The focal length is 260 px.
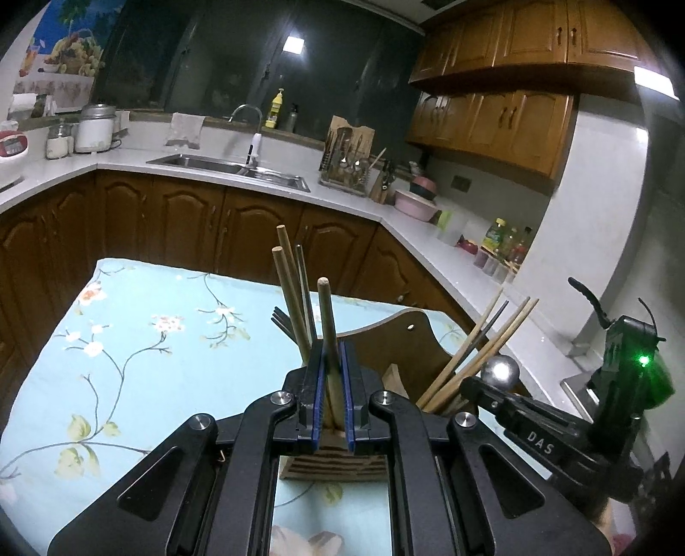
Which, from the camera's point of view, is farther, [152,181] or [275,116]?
[275,116]

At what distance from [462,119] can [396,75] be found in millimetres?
773

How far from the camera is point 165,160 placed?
1.062m

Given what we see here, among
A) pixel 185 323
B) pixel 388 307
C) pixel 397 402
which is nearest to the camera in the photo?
pixel 397 402

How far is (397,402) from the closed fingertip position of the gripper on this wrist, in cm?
5.8

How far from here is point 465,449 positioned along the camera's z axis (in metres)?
0.054

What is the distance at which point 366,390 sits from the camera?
8.9 centimetres

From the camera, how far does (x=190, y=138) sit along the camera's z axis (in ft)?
4.233

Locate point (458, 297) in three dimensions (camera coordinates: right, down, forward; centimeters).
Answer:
(35.4, 4.5, 66.7)

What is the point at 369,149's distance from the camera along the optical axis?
1449 millimetres

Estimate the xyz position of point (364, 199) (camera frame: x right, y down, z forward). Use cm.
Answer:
(20.5, -48.8, 152.1)

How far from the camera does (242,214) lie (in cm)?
109.5

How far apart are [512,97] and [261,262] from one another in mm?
1411

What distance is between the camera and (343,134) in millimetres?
1312

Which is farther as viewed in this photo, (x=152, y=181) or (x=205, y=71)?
(x=205, y=71)

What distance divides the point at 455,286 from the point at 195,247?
1094 mm

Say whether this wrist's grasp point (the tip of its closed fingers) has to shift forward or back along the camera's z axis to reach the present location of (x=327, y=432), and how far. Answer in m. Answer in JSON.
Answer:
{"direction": "forward", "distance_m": 0.028}

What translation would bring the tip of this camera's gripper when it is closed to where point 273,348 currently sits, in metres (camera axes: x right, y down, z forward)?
(-0.081, 0.062, 0.234)

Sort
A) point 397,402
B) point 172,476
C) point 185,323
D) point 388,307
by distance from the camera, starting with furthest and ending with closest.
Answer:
point 388,307 > point 185,323 > point 397,402 > point 172,476

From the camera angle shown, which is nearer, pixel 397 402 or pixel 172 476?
pixel 172 476

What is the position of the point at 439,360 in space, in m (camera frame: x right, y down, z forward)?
(0.100, 0.072, 0.218)

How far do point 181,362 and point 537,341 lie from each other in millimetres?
818

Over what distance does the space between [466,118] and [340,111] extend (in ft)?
2.770

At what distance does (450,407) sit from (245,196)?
1084mm

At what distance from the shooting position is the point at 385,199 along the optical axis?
164.7 centimetres

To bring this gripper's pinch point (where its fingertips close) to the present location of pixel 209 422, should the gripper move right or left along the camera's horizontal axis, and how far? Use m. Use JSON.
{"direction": "left", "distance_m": 0.035}

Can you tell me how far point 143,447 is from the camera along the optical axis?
0.172 meters
